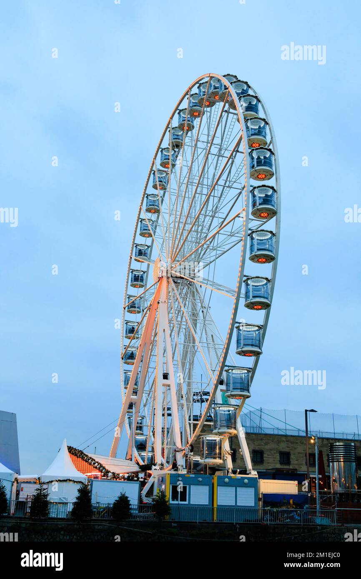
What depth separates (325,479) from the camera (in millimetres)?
42125

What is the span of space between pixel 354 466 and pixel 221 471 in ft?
21.1

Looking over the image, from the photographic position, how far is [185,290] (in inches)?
1332

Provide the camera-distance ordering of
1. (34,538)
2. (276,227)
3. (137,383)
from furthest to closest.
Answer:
(137,383) > (276,227) > (34,538)

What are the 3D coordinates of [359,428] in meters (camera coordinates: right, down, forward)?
(18.44, 14.31, 64.94)

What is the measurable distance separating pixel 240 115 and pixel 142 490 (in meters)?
18.5

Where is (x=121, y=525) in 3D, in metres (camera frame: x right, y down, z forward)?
(-2.20, 8.78, 23.34)

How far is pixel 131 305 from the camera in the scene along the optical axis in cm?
4116

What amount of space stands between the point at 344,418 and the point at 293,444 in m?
11.5

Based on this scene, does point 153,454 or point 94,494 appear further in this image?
point 153,454

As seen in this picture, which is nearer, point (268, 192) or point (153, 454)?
point (268, 192)

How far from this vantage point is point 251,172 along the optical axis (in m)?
27.9

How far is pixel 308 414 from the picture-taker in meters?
65.8

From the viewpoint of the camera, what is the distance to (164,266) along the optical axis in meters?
33.5

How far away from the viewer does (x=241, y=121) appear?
88.7 ft

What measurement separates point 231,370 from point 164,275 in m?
8.54

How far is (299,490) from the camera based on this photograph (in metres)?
47.3

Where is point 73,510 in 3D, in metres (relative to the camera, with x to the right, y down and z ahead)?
(-4.06, 8.34, 23.77)

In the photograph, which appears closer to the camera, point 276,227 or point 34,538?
point 34,538

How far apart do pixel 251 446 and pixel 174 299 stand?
84.5 feet

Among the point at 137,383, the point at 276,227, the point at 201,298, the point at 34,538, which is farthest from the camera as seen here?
the point at 137,383

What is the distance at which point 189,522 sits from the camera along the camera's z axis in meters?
25.1

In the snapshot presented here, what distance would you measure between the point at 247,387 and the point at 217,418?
202 cm
